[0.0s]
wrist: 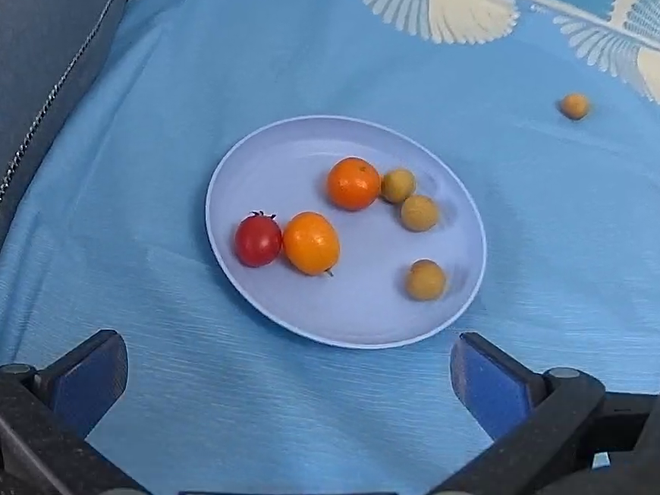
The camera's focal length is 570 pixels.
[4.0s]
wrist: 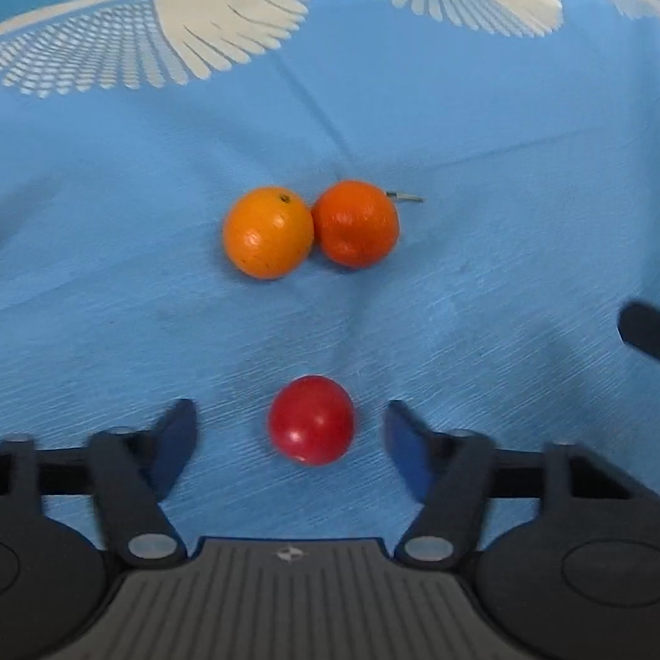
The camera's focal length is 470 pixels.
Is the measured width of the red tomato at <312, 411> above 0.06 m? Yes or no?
No
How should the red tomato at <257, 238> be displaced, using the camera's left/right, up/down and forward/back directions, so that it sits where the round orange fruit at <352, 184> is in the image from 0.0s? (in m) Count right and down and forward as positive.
(0.063, -0.035, 0.038)
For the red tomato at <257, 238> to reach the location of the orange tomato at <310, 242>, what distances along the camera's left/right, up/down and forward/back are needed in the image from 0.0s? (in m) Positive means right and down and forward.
(0.033, 0.002, -0.001)
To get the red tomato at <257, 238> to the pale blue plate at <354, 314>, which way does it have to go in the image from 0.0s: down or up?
down
